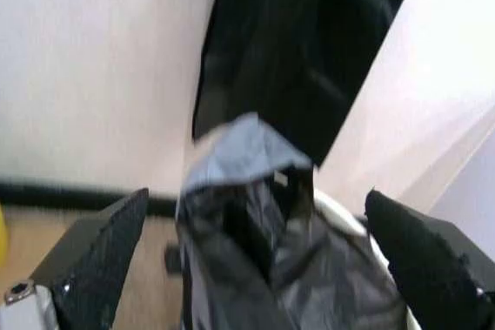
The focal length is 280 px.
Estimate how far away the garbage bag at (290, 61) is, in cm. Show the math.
Physical size ≈ 24.8 cm
Edge pixels: (205, 44), (365, 77)
Size in the image = √((365 − 205)² + (77 − 44)²) = 163 px
Depth = focal length × physical size / size in the image = 280 × 24.8 / 163 = 42.6 cm
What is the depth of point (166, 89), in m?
0.479
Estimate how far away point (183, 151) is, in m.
0.556
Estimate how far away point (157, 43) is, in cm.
43.6
